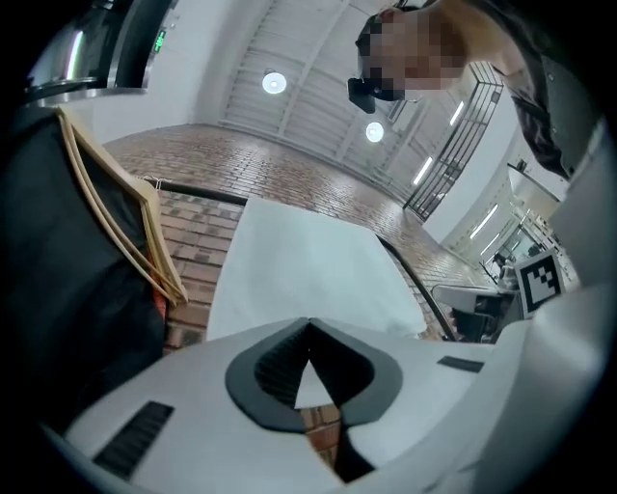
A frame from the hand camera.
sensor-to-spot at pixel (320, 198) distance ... 3.8 ft
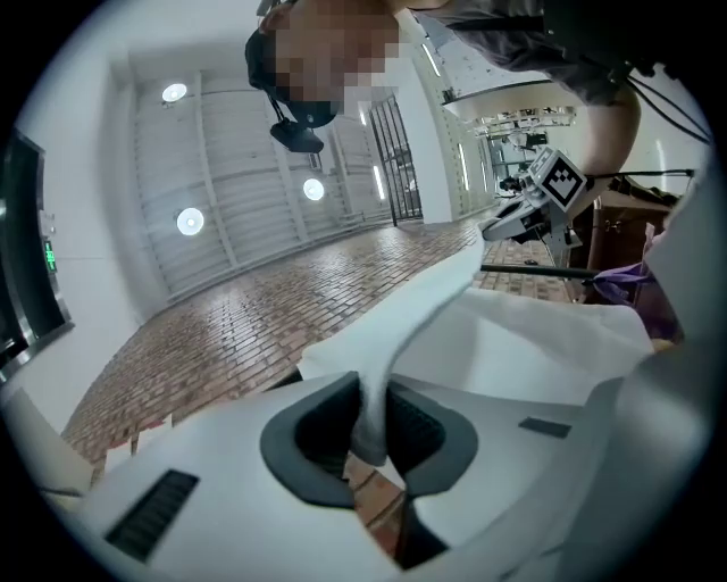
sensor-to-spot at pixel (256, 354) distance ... 2.0 ft
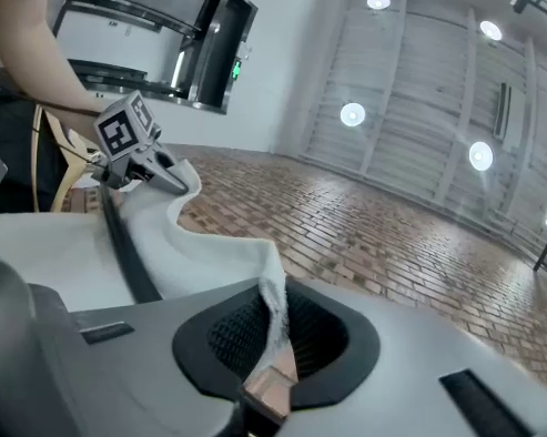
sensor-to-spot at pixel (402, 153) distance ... 10.0 ft
